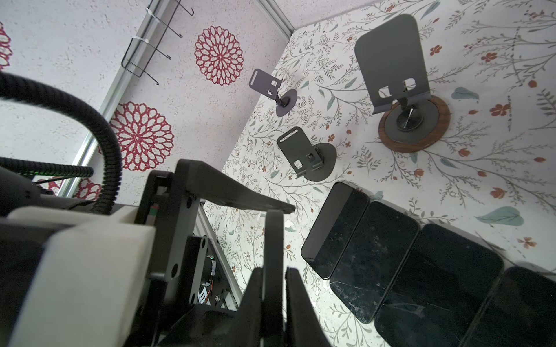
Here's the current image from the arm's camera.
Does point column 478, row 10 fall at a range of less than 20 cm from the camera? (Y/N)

N

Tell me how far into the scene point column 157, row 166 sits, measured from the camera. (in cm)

About 68 cm from the camera.

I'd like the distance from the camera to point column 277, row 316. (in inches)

Somewhere near 3 in.

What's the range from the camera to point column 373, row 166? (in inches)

Approximately 13 in.

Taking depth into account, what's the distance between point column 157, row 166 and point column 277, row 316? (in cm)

Around 74 cm.

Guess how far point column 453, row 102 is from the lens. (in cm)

Roughly 28 cm from the viewpoint.

